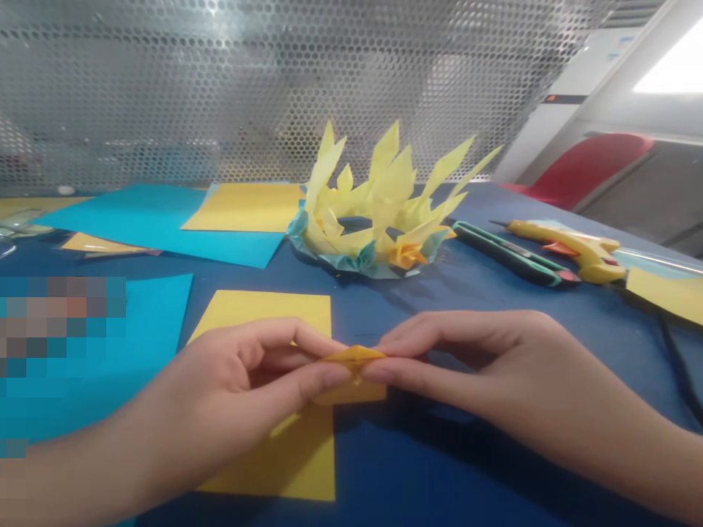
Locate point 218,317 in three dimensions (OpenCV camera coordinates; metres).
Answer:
(-0.109, 0.059, 0.171)

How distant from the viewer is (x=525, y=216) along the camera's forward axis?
428 millimetres

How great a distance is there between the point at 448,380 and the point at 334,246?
156 mm

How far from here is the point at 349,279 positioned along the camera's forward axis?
23.6 centimetres

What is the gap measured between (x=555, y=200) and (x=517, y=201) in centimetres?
183.7

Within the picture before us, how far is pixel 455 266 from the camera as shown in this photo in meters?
0.28

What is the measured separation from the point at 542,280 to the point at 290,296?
9.68 inches

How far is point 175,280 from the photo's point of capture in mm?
192

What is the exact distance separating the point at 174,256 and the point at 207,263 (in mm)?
42

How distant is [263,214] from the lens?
315mm

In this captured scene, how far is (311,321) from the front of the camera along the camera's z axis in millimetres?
185

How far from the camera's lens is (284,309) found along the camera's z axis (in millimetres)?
191

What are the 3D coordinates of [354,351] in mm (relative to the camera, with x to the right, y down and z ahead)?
(1, 56, 113)

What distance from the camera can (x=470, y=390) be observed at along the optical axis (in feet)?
0.37

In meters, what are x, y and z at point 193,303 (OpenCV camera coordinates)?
(-0.136, 0.046, 0.176)

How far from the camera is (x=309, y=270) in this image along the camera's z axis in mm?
240
